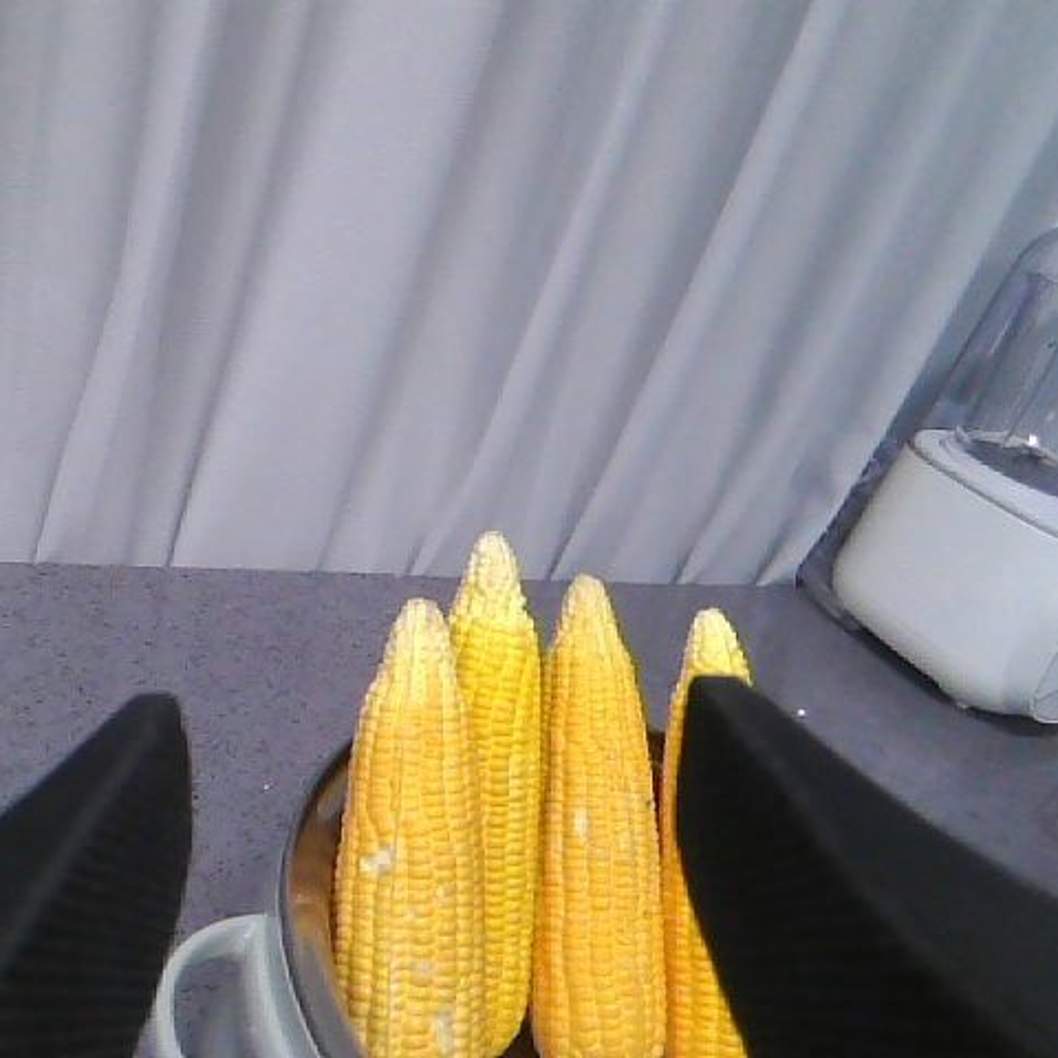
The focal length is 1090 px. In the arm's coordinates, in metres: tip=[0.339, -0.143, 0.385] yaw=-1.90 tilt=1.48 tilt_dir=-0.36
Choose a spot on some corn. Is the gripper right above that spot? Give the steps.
Corn: pixel (600, 975)
Where the gripper would land: below the picture
Error right in the picture ≈ 0.135 m
Error up in the picture ≈ 0.171 m
Picture right, in the arm's axes = (cos(yaw), sin(yaw)) = (cos(-1.90), sin(-1.90)) = (-0.323, -0.946)
Picture up, in the arm's axes = (-sin(yaw), cos(yaw)) = (0.946, -0.323)
Move = error right × picture right + error up × picture up = 0.135 × (-0.323, -0.946) + 0.171 × (0.946, -0.323) = (0.118, -0.183) m
Target = tip + move = (0.339, -0.143) + (0.118, -0.183) = (0.457, -0.326) m
Length of the move = √(0.118² + (-0.183)²) = 0.218 m
Lined up (within 0.02 m)? 0.218 ≥ 0.02, so no
